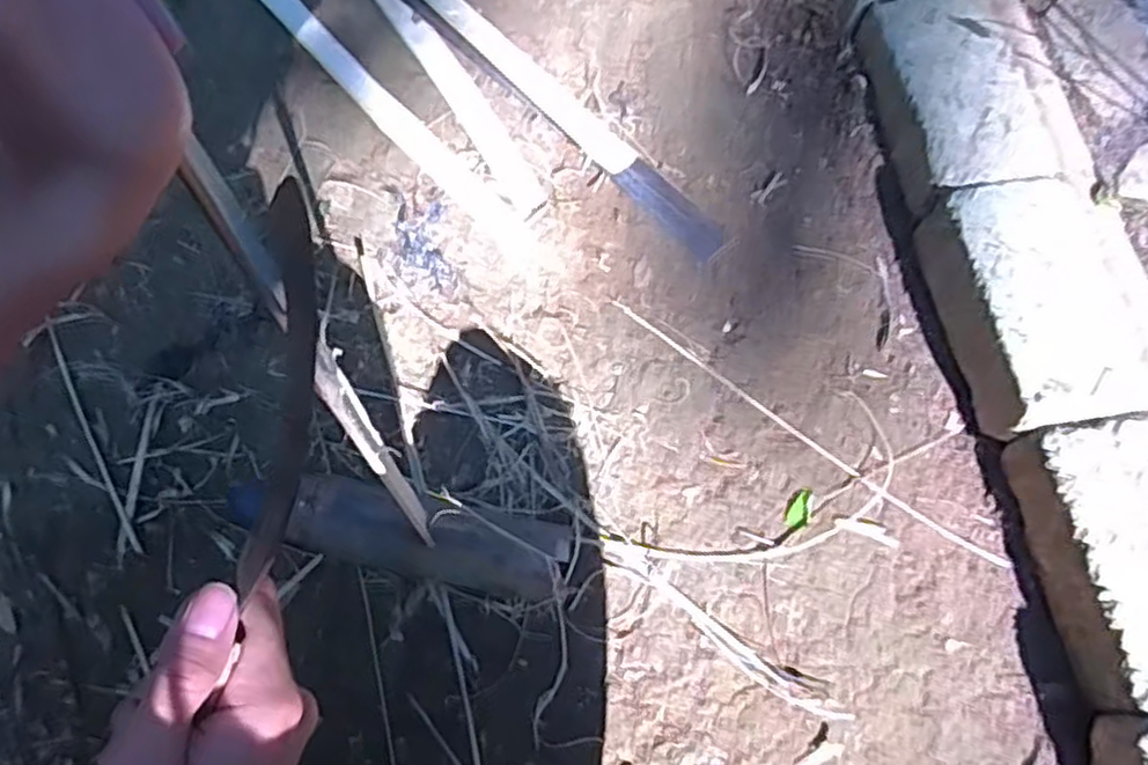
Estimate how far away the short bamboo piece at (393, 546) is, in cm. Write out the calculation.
Opposite edges: (231, 488), (563, 568)
Actual span: about 26.9 cm
Span in the image = sqrt((563 - 231)^2 + (568 - 488)^2) = 342 px
Focal length: about 820 px
Distance = focal length * actual span / span in the image = 820 * 26.9 / 342 = 64.5 cm
